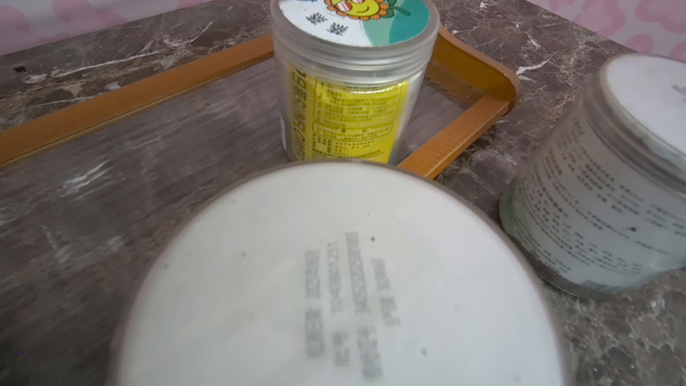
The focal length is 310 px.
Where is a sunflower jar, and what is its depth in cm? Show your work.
Position in the image: (354, 24)
Edge pixels: (278, 63), (426, 67)
Size in pixels = sqrt((426 - 278)**2 + (67 - 63)**2) = 148 px
Actual size ~ 7.1 cm
Depth = focal length * actual size / size in pixels = 310 * 7.1 / 148 = 14.9 cm
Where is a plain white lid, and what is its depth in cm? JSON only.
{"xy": [214, 368], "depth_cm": 5.3}
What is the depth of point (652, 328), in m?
0.17
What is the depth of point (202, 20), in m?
0.33
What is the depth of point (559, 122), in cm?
16.4
